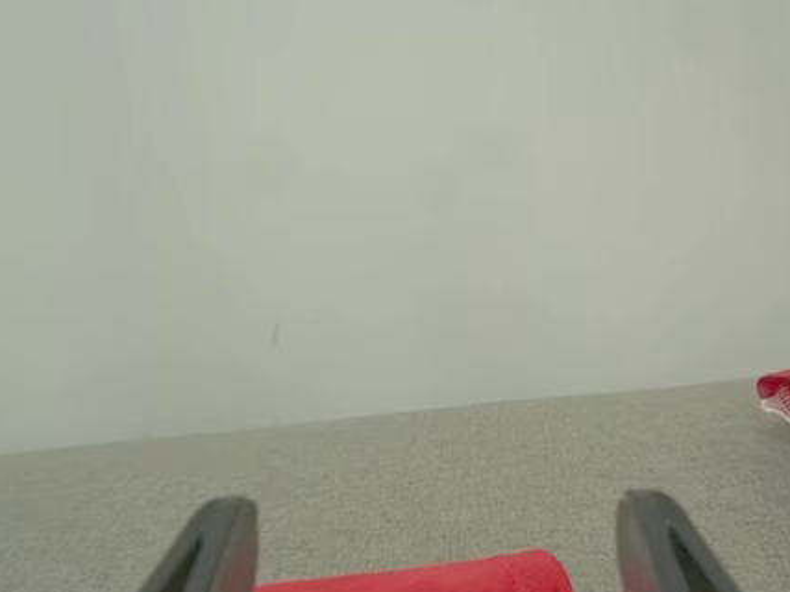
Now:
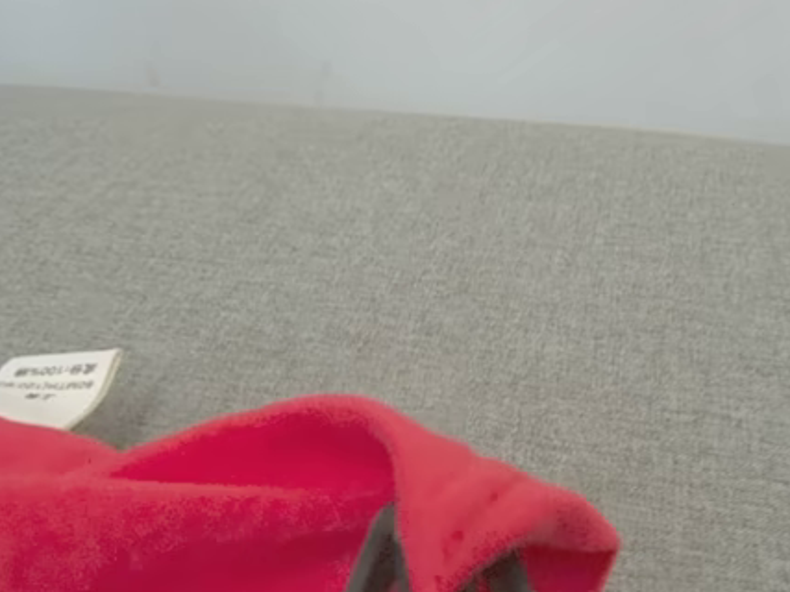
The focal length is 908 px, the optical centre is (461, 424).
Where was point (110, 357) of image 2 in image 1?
hidden
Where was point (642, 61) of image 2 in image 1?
[505, 364]
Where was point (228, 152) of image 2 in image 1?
[239, 455]
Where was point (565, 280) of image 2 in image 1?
[465, 483]
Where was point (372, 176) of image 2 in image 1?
[335, 452]
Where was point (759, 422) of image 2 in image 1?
[586, 529]
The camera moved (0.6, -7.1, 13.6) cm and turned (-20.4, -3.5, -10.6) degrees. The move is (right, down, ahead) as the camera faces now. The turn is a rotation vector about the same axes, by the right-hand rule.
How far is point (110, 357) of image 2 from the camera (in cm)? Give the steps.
In image 1: hidden, so can't triangulate
Estimated depth ≈ 19.3 cm
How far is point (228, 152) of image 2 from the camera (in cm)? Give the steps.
In image 1: (239, 455)
Lens distortion: small
Corrected for the turn = (239, 455) rotated by (20.4, 3.5, 10.6) degrees = (315, 85)
Disparity in x = 315 - 228 = 87 px
Pixels from centre = 315 - 461 = -146 px
Depth = (focal length · move right - pixels from centre · move ahead) / disparity = (908 · 0.6 - (-146) · 13.6) / 87 = (544.8 - (-1985.6)) / 87 = 2530.4 / 87 = 29.1 cm
